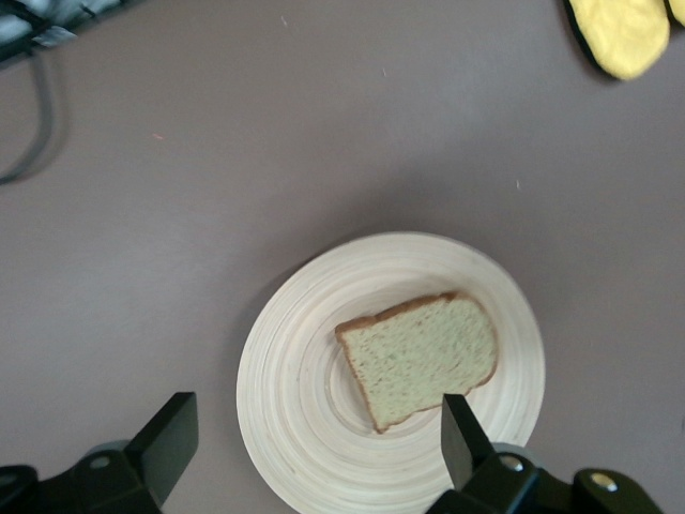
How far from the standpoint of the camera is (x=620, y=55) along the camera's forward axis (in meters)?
0.420

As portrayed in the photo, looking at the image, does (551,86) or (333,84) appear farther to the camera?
(551,86)

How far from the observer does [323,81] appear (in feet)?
1.280

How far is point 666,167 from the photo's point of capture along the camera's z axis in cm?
46.2

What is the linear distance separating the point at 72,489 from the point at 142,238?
31.5cm

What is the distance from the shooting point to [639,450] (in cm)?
49.8

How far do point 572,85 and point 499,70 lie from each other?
84 millimetres

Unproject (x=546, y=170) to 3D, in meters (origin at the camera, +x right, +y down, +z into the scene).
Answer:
(0.213, -0.097, 0.439)

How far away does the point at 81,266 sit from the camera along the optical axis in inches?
14.62

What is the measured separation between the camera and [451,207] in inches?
16.86

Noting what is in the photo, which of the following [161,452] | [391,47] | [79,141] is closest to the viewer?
[161,452]

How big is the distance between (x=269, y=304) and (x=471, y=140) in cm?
26.0

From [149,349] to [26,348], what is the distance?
10.4cm

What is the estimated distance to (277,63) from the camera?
0.381 metres

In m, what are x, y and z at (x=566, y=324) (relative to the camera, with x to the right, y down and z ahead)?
(0.250, 0.072, 0.466)

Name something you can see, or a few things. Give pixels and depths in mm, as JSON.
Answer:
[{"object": "toast", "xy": [420, 358], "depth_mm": 406}, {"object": "plate", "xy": [294, 376], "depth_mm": 405}]

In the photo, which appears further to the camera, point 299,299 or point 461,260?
point 461,260

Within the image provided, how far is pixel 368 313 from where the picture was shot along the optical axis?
415mm
